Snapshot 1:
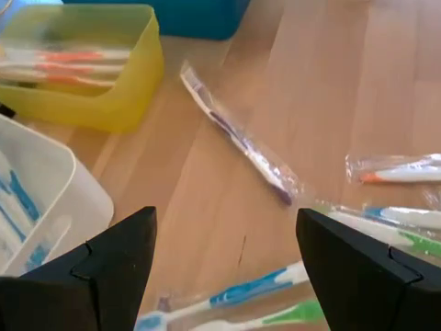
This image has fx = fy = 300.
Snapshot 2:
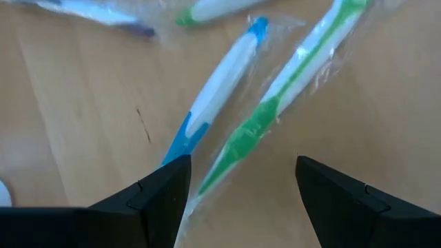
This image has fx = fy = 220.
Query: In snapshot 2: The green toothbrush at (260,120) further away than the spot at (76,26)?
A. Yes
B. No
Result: B
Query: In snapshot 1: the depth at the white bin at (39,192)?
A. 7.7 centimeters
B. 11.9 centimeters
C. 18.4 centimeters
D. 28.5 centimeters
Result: D
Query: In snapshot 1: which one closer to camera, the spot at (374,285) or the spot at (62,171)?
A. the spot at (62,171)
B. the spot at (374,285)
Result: B
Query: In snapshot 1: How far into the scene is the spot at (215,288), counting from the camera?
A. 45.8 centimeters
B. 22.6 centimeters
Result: B
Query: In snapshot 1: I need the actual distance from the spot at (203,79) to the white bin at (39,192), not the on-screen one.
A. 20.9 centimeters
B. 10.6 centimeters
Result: A
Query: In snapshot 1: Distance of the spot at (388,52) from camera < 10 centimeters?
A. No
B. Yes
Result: A
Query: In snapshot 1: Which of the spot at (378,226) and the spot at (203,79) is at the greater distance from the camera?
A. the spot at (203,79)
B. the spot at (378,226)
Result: A
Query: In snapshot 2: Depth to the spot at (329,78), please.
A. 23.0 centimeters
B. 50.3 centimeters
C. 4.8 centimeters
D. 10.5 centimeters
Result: D
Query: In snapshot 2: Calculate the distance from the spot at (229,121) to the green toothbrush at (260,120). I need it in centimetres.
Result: 2.0 centimeters.
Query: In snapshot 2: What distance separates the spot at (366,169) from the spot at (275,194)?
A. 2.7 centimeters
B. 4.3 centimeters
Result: B
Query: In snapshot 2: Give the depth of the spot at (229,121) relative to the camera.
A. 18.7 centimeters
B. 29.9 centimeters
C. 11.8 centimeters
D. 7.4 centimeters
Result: C
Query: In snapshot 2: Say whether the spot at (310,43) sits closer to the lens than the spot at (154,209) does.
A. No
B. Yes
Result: A
